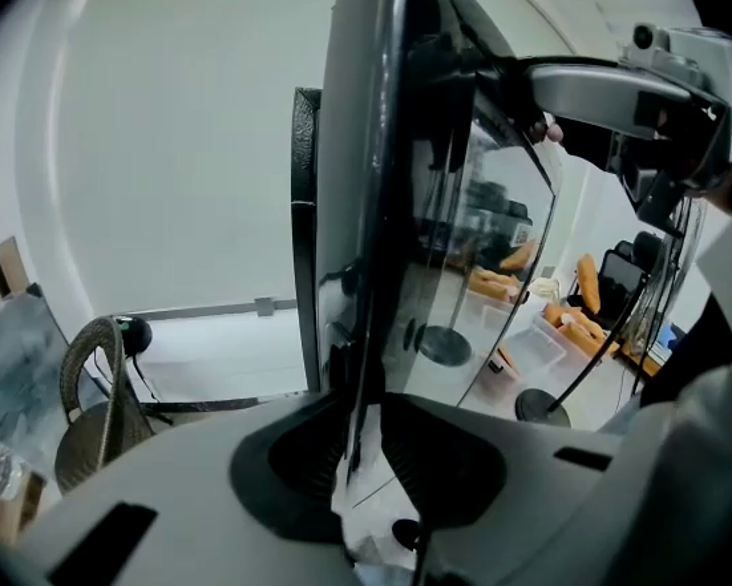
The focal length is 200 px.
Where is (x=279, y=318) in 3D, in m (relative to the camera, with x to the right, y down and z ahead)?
(-0.395, 0.115, 0.868)

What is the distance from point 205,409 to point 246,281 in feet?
2.187

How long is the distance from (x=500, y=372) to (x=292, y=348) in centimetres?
99.8

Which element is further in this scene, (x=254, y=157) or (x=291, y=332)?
(x=291, y=332)

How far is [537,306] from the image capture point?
128.0 centimetres

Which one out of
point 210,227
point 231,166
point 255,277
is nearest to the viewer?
point 231,166

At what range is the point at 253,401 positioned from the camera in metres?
0.783

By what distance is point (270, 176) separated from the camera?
0.577 m

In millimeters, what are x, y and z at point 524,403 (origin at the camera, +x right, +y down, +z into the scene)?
(897, 620, 871)

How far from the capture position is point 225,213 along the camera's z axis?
580 millimetres

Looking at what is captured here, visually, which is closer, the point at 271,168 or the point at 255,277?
the point at 271,168

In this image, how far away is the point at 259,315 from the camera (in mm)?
856

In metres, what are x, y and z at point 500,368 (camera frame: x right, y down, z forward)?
(0.678, 0.380, 0.863)

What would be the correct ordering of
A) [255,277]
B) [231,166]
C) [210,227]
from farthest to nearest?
[255,277]
[210,227]
[231,166]

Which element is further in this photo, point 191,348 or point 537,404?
point 537,404

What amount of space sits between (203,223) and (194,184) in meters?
0.140

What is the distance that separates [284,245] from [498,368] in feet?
3.744

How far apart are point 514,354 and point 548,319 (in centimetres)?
52.3

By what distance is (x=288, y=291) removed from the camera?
0.837m

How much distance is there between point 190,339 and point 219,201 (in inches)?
22.25

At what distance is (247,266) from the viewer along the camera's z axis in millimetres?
712

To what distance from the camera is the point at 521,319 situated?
4.059 ft

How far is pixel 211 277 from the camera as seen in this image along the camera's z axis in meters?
0.675
